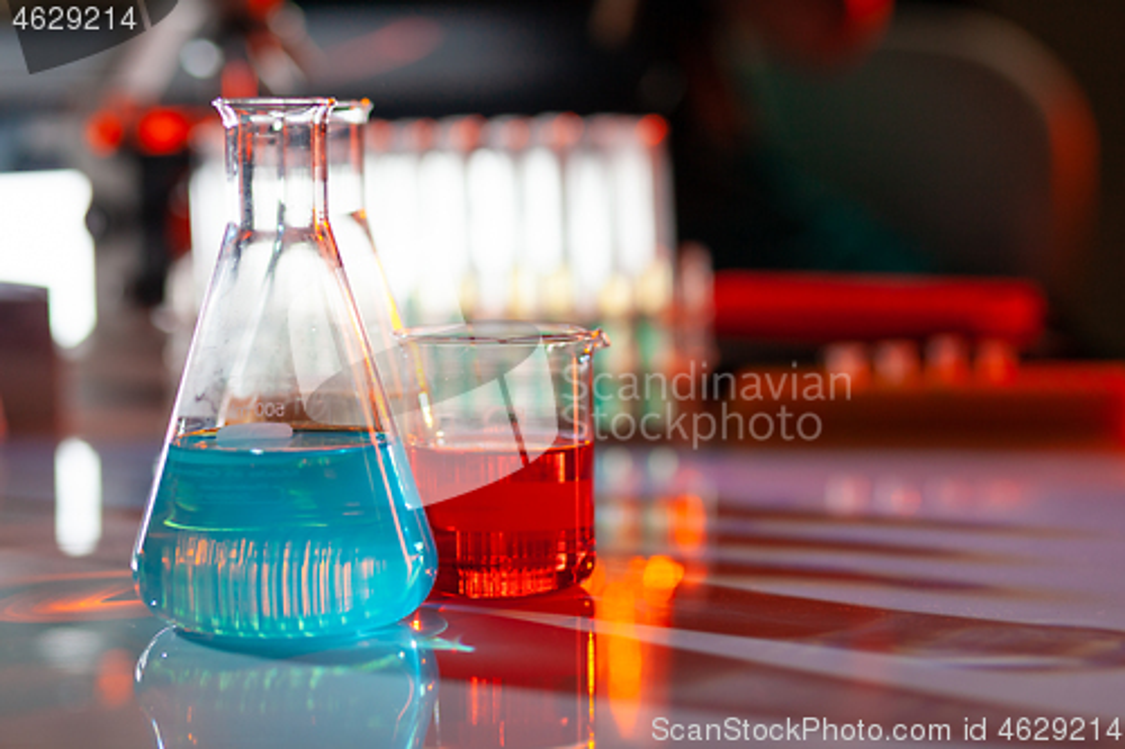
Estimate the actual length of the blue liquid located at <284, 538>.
7.6 cm
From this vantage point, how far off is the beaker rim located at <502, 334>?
51.4 cm
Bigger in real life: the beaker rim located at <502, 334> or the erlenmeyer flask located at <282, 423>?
the erlenmeyer flask
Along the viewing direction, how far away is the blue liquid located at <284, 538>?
43.0 cm
